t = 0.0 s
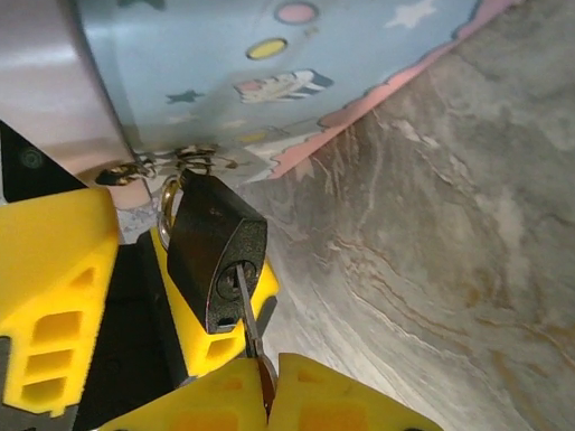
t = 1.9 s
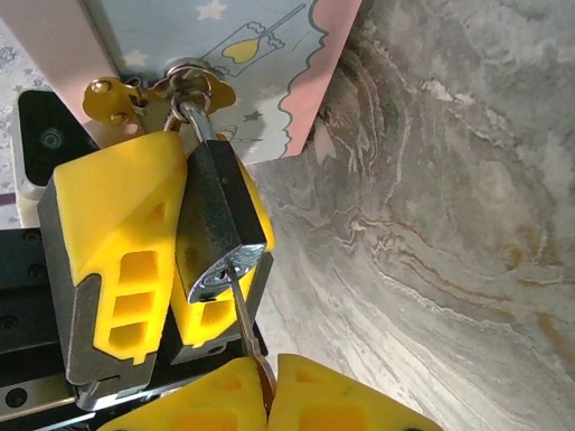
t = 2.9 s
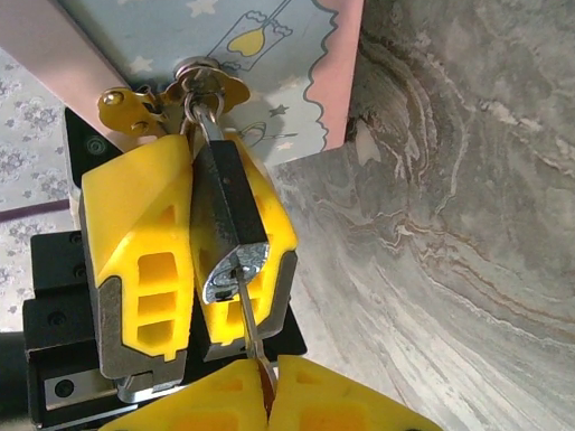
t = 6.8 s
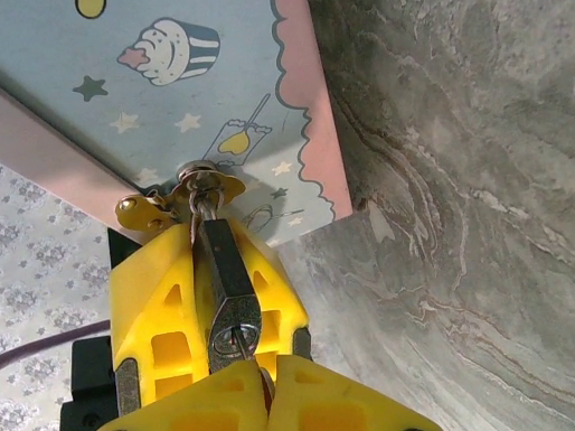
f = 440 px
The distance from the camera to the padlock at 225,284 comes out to 100 millimeters.
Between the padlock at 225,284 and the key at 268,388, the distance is 30 millimeters.
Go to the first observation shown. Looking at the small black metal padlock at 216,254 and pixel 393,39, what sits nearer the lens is pixel 393,39.
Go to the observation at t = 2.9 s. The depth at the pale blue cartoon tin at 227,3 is 92 millimeters.
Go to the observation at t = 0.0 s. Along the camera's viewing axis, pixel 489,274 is 81 millimeters out.
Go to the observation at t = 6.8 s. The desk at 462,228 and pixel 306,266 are 287 millimeters apart.
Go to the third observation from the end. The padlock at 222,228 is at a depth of 93 millimeters.
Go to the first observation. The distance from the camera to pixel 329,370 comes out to 84 millimeters.
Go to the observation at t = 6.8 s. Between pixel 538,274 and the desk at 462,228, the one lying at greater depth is the desk at 462,228.
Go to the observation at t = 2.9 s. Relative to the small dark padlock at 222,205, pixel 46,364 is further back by 50 millimeters.
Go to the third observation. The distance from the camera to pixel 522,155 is 91 millimeters.
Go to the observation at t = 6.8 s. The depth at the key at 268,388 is 76 millimeters.
